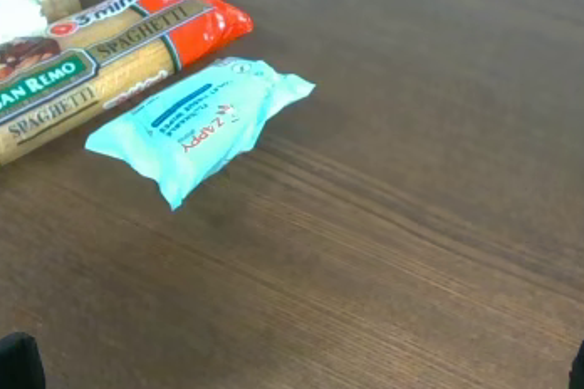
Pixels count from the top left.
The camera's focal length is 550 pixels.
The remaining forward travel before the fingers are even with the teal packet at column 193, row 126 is 23.3 cm.
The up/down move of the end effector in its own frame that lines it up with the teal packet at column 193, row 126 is 4.3 cm down.
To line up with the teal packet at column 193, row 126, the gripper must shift left.
